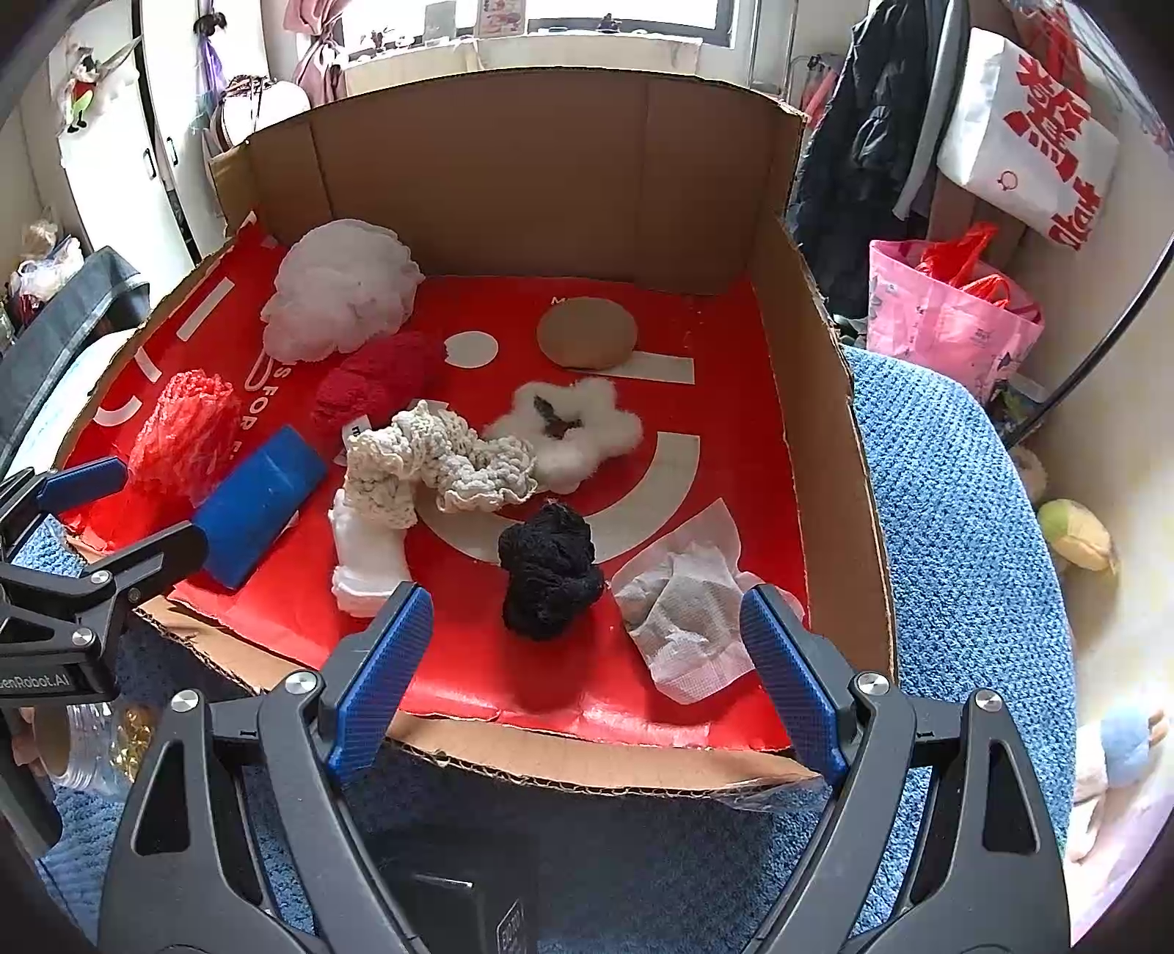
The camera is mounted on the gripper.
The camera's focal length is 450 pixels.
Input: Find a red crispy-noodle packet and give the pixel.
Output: Not in view.
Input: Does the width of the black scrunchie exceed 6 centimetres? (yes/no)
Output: No.
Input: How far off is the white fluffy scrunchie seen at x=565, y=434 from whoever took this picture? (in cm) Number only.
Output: 18.1
